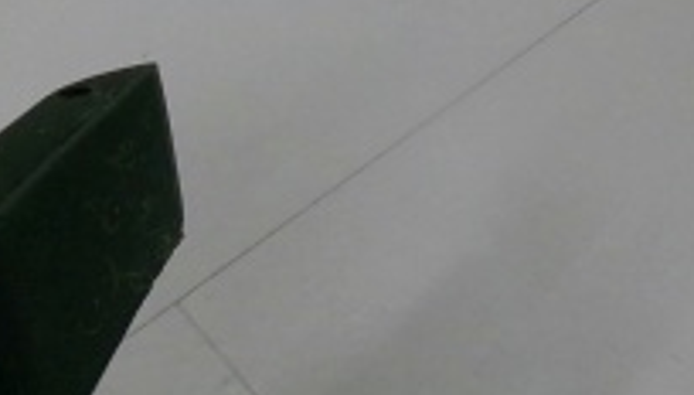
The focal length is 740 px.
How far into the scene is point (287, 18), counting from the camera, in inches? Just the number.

8.0

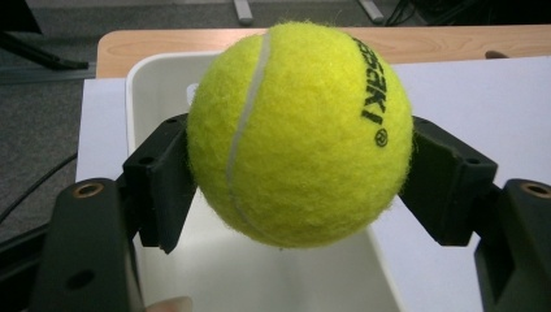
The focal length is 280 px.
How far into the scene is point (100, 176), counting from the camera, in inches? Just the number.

8.4

